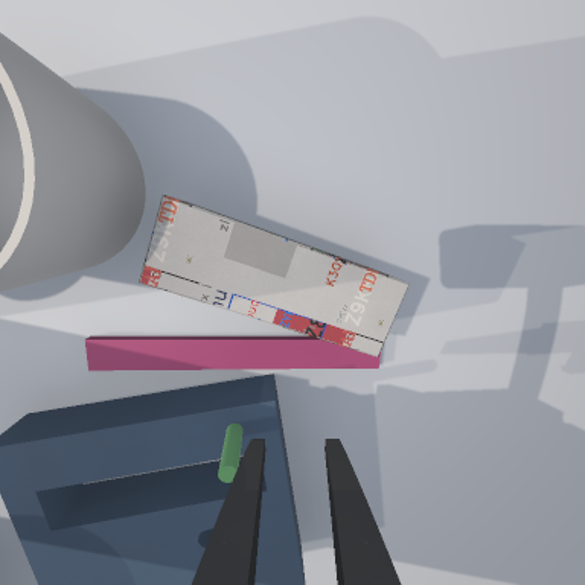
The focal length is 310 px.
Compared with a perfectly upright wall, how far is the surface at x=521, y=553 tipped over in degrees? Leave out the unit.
90
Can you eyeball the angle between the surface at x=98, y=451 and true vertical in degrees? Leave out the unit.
90
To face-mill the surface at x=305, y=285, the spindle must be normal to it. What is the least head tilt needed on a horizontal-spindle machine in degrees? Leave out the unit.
90
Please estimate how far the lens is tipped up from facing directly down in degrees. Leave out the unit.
13
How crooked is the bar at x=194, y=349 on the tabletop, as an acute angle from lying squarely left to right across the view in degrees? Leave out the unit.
2
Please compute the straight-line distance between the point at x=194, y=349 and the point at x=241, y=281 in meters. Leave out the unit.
0.06
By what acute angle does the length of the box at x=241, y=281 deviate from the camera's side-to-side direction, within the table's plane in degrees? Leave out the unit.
20
